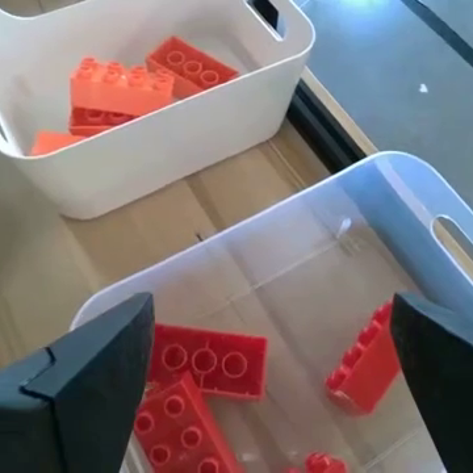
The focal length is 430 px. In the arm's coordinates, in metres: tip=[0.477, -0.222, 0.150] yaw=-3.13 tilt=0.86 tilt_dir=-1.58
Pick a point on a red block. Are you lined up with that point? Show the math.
Red block: pixel (224, 356)
Going straight down, the gripper lands at: (249, 392)
Error right in the picture ≈ -0.013 m
Error up in the picture ≈ 0.017 m
Picture right, in the arm's axes = (cos(yaw), sin(yaw)) = (cos(-3.13), sin(-3.13)) = (-1.000, -0.012)
Picture up, in the arm's axes = (-sin(yaw), cos(yaw)) = (0.012, -1.000)
Move = error right * picture right + error up * picture up = -0.013 * (-1.000, -0.012) + 0.017 * (0.012, -1.000) = (0.013, -0.017) m
Goal = tip + move = (0.477, -0.222) + (0.013, -0.017) = (0.490, -0.239) m
Distance to move = sqrt(0.013^2 + (-0.017)^2) = 0.021 m
Lined up (within 0.02 m)? 0.021 >= 0.02, so no
